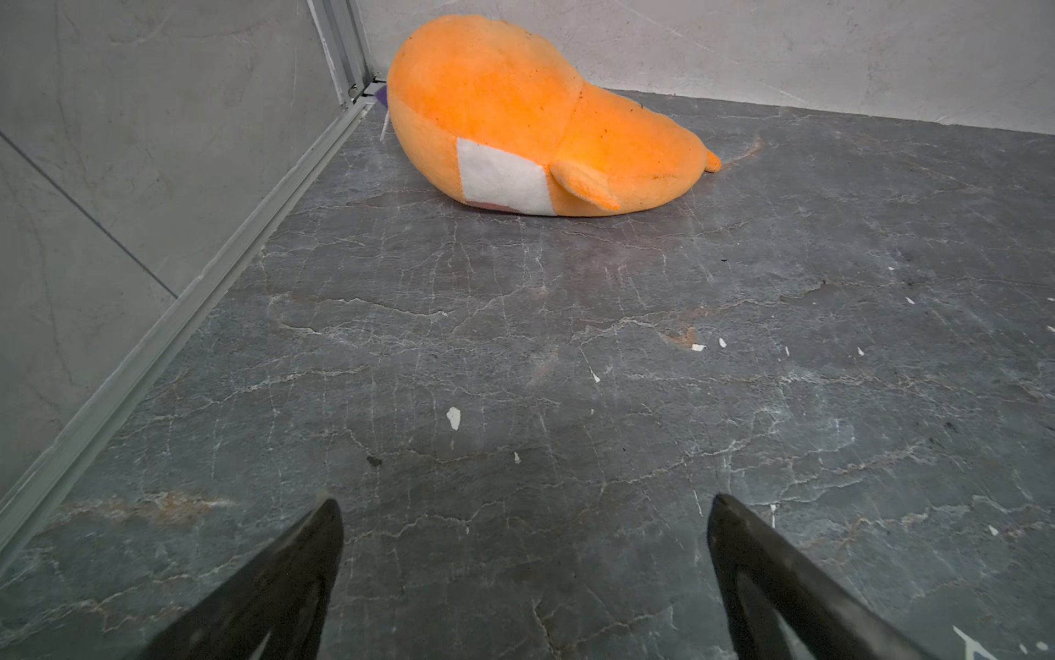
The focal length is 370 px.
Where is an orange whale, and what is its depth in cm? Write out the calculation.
Pixel: (531, 114)
Endpoints: (396, 53), (642, 210)
Apparent span = √((642 - 396)² + (210 - 53)²) = 292 px
Real span ≈ 16.3 cm
Distance from the camera = focal length × real span / apparent span = 370 × 16.3 / 292 = 20.7 cm
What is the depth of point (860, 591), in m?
0.137
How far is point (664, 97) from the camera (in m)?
0.358
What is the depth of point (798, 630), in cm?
6.0
